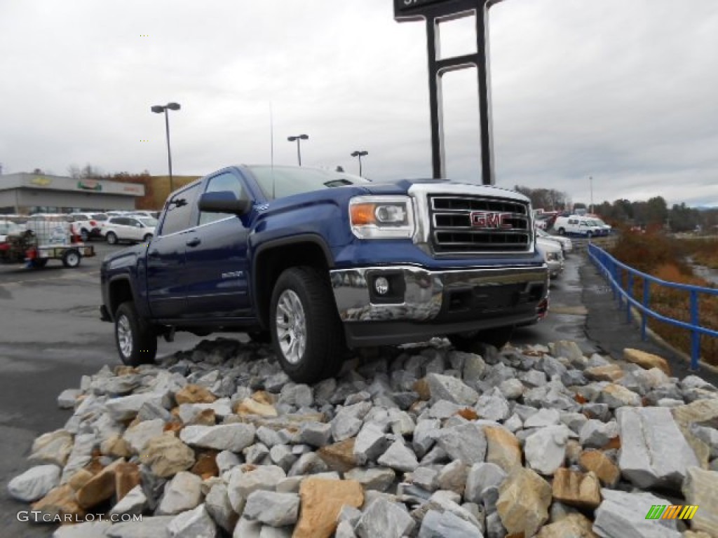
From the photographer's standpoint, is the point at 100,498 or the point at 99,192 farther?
the point at 99,192

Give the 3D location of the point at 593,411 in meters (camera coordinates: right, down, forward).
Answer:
(1.47, 0.90, 3.75)

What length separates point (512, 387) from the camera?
13.4 ft

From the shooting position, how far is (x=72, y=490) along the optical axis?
359cm

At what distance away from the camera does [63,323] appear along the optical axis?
11289 millimetres

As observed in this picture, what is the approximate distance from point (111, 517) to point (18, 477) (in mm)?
1025

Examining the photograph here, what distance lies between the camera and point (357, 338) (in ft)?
13.0

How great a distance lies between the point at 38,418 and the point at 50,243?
66.0ft

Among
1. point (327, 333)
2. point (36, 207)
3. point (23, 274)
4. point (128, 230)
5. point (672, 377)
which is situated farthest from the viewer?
point (36, 207)

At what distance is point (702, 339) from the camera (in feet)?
23.8

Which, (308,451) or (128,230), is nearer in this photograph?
(308,451)

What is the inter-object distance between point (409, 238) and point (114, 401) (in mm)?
2561

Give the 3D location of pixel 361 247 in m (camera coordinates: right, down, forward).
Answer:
(0.02, -0.14, 3.90)

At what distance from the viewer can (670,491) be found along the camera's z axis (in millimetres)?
2824

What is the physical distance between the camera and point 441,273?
12.8 feet

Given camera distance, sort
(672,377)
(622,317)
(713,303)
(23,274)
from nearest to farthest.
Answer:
(672,377) → (622,317) → (713,303) → (23,274)

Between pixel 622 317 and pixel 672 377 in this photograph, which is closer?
pixel 672 377

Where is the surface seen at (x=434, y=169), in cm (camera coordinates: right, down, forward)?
(139, -184, 1103)

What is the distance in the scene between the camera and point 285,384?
4625 mm

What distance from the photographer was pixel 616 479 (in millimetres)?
2879

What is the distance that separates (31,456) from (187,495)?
6.23 ft

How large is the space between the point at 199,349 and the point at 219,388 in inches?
89.1

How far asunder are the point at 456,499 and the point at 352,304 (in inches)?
57.7
